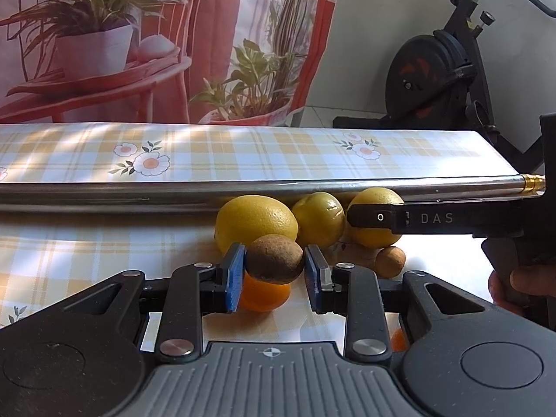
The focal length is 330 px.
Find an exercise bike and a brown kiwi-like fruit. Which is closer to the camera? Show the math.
Exercise bike: at (435, 83), depth ≈ 109.1 cm
Brown kiwi-like fruit: at (274, 257), depth ≈ 14.1 cm
Comparison: 14.1 < 109.1
Answer: brown kiwi-like fruit
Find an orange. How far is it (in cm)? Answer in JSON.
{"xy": [257, 297], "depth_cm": 21.0}
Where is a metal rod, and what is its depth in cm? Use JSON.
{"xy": [160, 196], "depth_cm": 26.1}
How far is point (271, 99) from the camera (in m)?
0.910
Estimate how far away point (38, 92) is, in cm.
42.4
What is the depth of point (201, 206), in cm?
27.2
